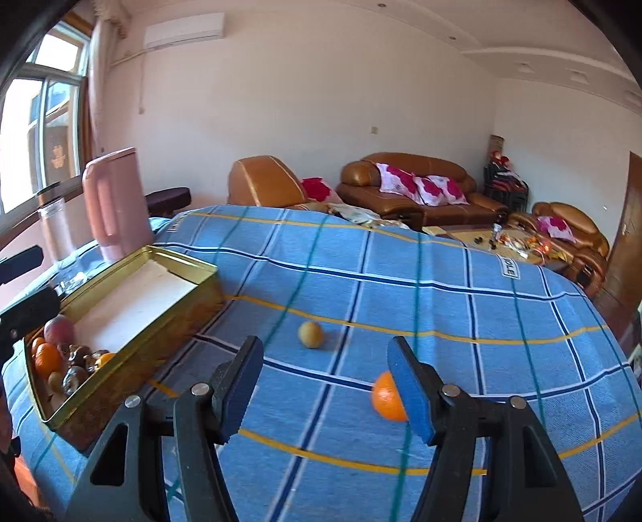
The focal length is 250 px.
[request] What's the range from the camera to the surface at (x=161, y=300) in cm?
[reply] 29 centimetres
[request] Kindly provide the distance between the surface at (x=177, y=312) and the surface at (x=161, y=300). Give it in cm.
[reply] 10 centimetres
[request] How distant is the surface at (x=273, y=119) from the surface at (x=415, y=409) in cm?
[reply] 264 centimetres
[request] Which of these two is further from the camera: the surface at (x=415, y=409), the surface at (x=412, y=223)?
[reply] The surface at (x=412, y=223)
[request] depth check: the surface at (x=177, y=312) vs the surface at (x=273, y=119), which is farther
[reply] The surface at (x=273, y=119)
